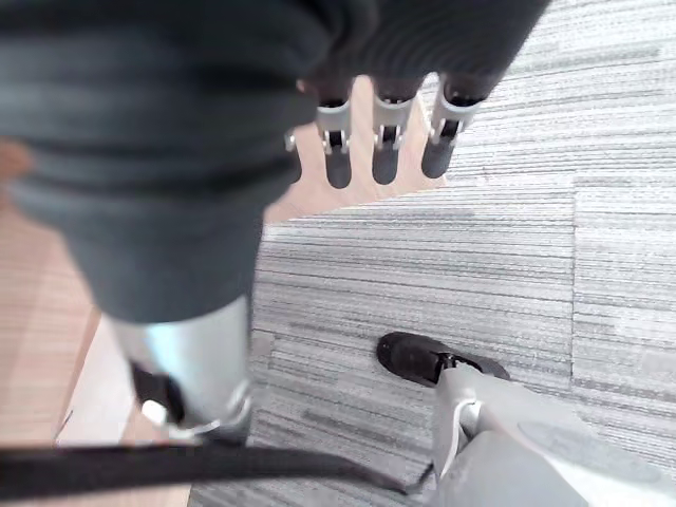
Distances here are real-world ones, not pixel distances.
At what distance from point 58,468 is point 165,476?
0.071ft

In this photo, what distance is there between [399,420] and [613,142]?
0.512 metres

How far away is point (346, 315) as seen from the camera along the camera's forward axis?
0.587 metres

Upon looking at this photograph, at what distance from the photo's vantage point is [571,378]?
0.449 metres

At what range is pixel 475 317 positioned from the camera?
0.508 metres

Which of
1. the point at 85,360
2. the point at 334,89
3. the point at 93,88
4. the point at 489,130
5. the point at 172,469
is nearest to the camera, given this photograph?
the point at 93,88

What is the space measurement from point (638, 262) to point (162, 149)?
59.5 centimetres

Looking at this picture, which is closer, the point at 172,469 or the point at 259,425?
the point at 172,469

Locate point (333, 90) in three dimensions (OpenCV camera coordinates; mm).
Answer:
(4, -55, 102)

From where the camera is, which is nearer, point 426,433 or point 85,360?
point 426,433

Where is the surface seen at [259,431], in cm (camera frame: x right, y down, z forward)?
(-11.0, 28.8, 61.0)

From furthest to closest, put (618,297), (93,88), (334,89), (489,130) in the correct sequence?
(489,130) > (618,297) > (334,89) > (93,88)

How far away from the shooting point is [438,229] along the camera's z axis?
1.819 ft

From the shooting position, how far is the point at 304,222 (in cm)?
66.1

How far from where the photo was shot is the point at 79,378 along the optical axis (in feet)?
2.356

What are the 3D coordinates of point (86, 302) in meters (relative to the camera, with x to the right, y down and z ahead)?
(-0.503, 0.067, 0.729)

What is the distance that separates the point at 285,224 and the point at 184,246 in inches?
24.87

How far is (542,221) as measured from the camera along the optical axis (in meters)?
0.497

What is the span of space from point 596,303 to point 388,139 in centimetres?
47.0

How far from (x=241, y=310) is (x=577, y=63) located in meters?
0.689

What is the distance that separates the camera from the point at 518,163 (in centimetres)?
52.5

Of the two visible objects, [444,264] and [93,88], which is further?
[444,264]

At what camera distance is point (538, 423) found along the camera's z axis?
13.8 cm
